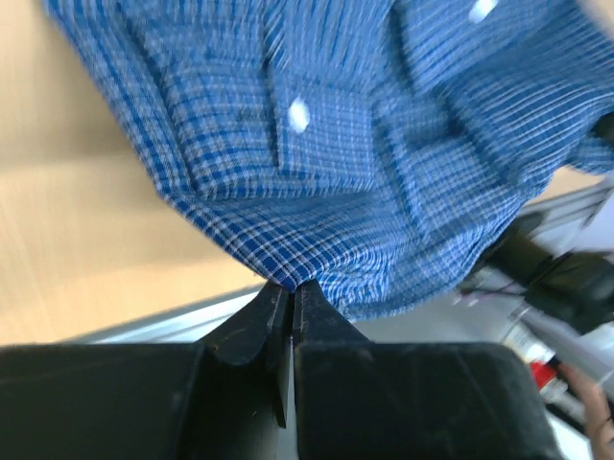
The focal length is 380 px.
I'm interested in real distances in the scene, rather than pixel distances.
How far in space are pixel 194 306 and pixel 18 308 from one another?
98 mm

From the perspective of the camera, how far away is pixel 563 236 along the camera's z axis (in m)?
0.677

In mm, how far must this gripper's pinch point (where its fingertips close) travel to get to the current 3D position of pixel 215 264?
113

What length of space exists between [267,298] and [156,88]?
10.2 centimetres

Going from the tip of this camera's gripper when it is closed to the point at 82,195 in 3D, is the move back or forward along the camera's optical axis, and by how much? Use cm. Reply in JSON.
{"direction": "forward", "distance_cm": 2.6}

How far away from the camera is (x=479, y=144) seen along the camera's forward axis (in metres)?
0.239

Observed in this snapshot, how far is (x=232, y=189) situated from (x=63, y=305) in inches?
4.80

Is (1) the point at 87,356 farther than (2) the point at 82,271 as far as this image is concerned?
No

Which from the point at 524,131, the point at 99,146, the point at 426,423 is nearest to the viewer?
the point at 426,423

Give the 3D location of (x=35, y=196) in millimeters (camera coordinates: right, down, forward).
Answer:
(-121, -17, 164)

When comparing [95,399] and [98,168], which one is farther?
[98,168]

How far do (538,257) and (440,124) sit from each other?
294 millimetres

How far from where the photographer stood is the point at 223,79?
0.539 feet

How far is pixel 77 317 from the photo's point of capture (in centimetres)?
21.1

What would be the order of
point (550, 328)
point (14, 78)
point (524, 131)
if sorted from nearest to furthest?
point (14, 78) → point (524, 131) → point (550, 328)

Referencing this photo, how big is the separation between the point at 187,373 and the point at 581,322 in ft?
1.573

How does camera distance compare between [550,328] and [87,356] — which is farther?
[550,328]

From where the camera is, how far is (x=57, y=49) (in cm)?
14.0

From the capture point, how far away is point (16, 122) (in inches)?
5.73

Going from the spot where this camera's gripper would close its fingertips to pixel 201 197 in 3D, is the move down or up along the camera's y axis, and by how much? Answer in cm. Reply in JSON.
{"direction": "up", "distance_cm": 3.2}

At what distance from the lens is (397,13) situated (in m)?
0.205

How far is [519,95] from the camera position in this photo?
23.3 centimetres

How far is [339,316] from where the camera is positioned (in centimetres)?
9.4

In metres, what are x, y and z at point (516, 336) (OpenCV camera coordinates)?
(0.484, 0.237, 0.870)

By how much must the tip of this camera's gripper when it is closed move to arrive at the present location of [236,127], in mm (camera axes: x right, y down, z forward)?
(-27, -64, 18)

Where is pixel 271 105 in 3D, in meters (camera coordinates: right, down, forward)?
(-0.019, -0.063, 0.181)
